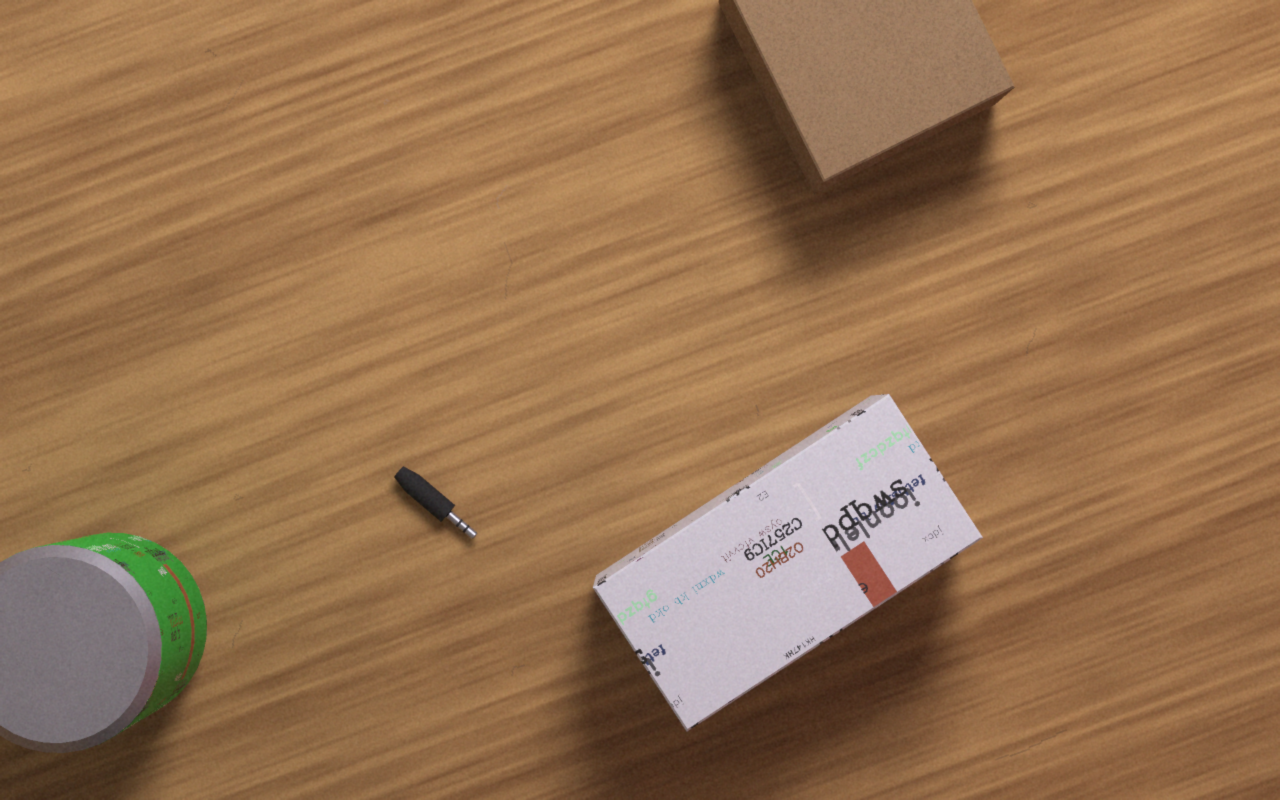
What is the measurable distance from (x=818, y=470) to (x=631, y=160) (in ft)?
0.525

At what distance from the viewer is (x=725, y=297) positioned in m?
1.070

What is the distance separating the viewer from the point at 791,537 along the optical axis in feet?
3.249

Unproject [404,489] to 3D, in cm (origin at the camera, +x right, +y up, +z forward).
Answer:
(-9.2, -3.5, 106.3)

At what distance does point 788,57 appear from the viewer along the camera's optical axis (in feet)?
3.321

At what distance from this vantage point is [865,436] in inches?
39.00

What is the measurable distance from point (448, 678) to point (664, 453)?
123 millimetres

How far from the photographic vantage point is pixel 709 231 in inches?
42.14

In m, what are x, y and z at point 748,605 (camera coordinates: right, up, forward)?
(0.040, -0.075, 0.990)

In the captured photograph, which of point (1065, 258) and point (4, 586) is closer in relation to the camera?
point (4, 586)

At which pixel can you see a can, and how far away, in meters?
(93,639), 0.959 meters

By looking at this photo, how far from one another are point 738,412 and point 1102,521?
0.492 ft

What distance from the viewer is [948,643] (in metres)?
1.070

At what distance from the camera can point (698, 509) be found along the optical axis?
105.9cm

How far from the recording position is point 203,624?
1056mm

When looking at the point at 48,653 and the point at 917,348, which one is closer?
the point at 48,653

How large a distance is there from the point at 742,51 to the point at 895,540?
21.2cm
